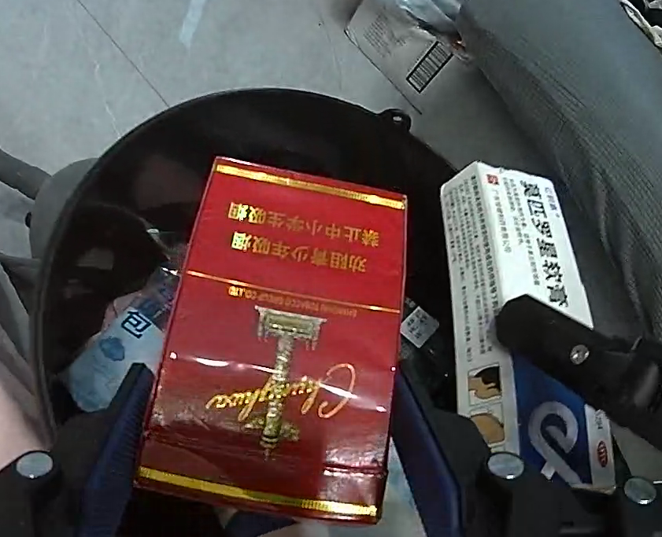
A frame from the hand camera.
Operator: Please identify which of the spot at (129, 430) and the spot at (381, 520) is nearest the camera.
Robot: The spot at (129, 430) sits closer.
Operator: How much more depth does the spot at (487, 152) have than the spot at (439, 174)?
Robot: That's about 40.7 centimetres.
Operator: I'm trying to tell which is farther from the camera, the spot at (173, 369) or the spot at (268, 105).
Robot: It's the spot at (268, 105).
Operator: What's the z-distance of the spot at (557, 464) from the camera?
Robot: About 13.3 centimetres.
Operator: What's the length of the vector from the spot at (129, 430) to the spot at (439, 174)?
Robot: It comes to 19.1 centimetres.
